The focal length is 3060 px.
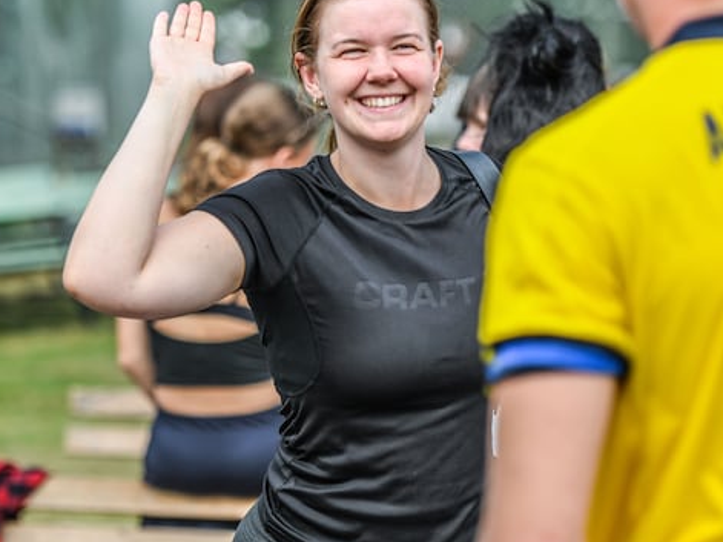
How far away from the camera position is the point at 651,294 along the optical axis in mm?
3481

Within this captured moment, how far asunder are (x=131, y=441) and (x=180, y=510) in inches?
105

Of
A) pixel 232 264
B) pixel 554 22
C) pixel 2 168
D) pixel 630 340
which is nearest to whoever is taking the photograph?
pixel 630 340

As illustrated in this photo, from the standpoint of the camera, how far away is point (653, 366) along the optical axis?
355cm

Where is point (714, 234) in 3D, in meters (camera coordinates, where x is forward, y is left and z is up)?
(3.49, -0.40, 0.04)

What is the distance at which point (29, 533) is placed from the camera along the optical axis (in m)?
10.7

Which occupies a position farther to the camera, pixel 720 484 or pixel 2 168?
pixel 2 168

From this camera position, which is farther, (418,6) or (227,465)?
(227,465)

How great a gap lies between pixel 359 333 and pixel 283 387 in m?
0.30

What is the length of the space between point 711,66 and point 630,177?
27cm

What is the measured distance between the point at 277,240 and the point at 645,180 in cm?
214

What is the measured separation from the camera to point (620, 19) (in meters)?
34.3

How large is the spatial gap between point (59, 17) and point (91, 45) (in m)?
0.87

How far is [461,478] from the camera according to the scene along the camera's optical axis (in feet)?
18.9

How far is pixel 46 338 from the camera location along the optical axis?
96.0 ft

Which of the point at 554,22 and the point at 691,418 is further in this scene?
the point at 554,22

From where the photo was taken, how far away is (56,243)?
100 ft

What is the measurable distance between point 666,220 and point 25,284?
30.9 metres

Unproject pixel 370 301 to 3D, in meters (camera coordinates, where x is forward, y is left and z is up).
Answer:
(5.61, -0.02, -0.06)

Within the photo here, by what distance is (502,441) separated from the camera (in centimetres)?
353

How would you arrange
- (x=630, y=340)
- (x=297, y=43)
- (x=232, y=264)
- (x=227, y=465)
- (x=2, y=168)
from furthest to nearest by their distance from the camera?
1. (x=2, y=168)
2. (x=227, y=465)
3. (x=297, y=43)
4. (x=232, y=264)
5. (x=630, y=340)

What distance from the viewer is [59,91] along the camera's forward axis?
3384 centimetres

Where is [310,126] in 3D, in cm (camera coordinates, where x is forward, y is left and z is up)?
(1011, 17, 48)
